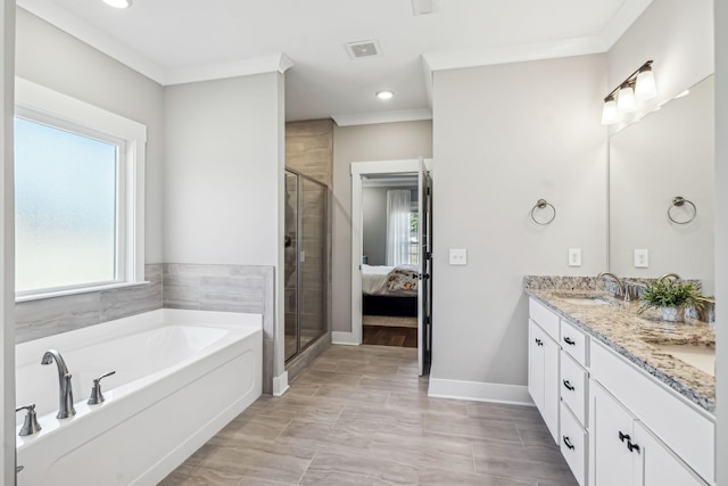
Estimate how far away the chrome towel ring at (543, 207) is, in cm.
260.2
